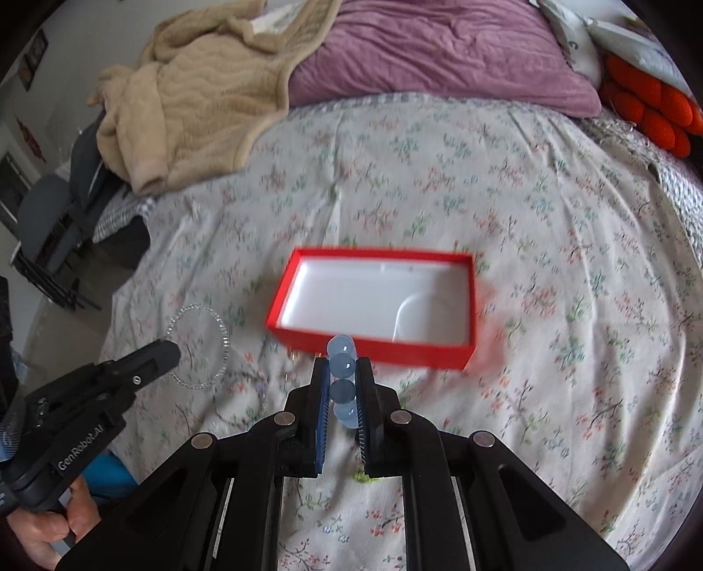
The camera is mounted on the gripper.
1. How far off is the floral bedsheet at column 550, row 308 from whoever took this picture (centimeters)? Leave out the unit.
23.1
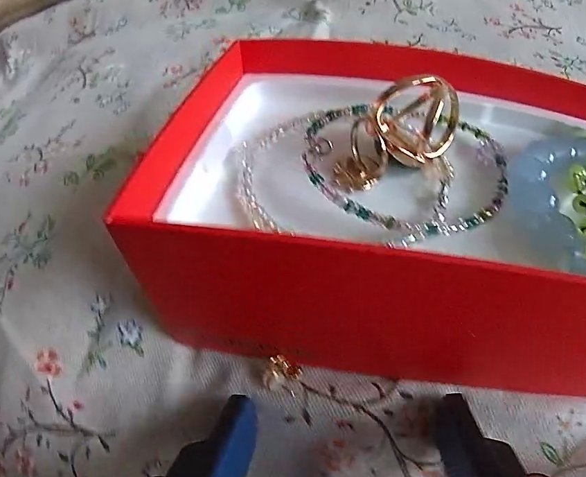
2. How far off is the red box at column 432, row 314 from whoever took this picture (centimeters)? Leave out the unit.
8.9
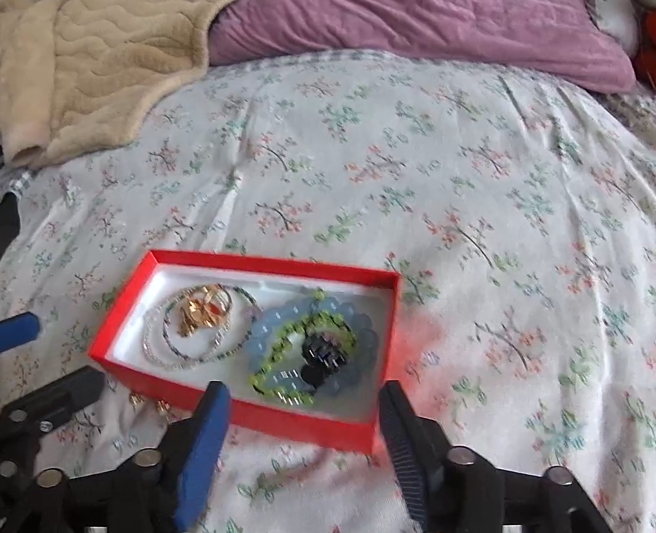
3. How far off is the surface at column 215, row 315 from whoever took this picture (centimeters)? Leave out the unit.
21.3
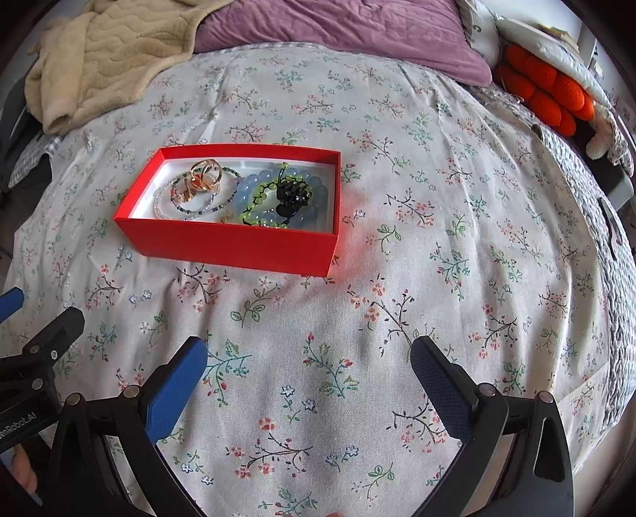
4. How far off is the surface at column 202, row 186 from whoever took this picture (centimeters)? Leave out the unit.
18.4
